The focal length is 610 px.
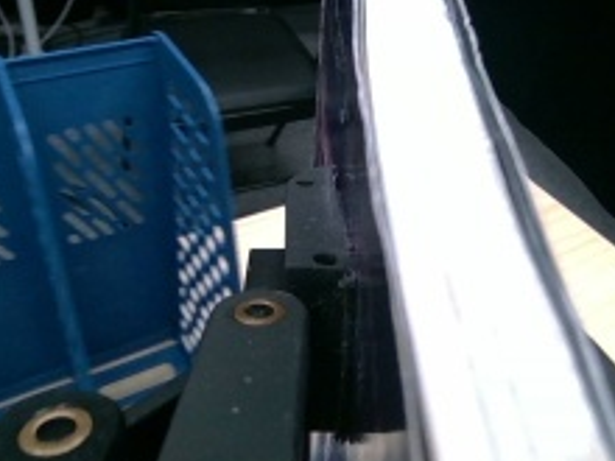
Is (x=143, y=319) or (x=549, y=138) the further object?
(x=549, y=138)

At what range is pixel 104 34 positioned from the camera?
2.235 m

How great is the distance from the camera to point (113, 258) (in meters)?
0.427

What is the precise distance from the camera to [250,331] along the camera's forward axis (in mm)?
74

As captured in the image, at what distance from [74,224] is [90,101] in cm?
9.5

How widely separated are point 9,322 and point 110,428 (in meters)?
0.386

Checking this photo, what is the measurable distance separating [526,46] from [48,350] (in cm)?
151.1

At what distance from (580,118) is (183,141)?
137.3 cm

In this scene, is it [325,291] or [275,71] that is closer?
[325,291]

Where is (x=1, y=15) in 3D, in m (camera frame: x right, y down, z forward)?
(-1.025, -0.721, 1.978)

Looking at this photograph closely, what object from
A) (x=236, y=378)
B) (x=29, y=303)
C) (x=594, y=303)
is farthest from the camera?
(x=594, y=303)

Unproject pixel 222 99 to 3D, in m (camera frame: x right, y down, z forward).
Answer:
(-0.169, -0.261, 1.188)

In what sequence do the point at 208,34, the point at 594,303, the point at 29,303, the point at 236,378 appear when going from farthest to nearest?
the point at 208,34, the point at 594,303, the point at 29,303, the point at 236,378

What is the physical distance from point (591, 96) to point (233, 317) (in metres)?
1.546

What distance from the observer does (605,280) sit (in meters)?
0.608

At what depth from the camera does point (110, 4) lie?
2.344 meters

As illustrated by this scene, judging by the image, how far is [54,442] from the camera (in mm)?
62

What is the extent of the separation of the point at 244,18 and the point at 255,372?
1.494 meters

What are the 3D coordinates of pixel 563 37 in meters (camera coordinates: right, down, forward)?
(0.631, -0.476, 1.464)

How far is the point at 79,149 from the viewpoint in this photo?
35.3 centimetres

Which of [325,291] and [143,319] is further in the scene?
[143,319]

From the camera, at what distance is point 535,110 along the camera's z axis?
163.0 centimetres

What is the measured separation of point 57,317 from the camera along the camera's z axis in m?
0.419
